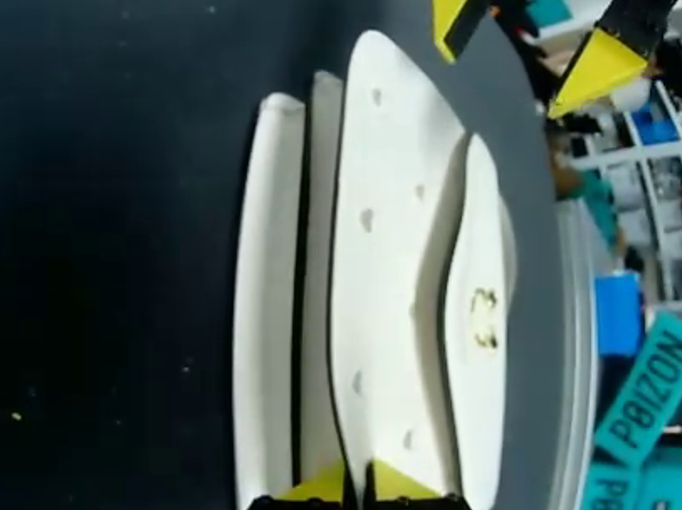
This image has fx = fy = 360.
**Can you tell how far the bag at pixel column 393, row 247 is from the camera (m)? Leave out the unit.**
0.118

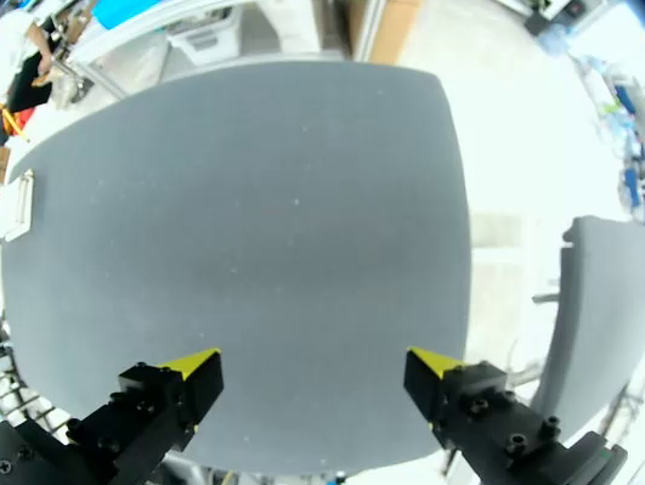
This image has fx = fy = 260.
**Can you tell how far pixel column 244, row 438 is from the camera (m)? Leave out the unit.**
0.306

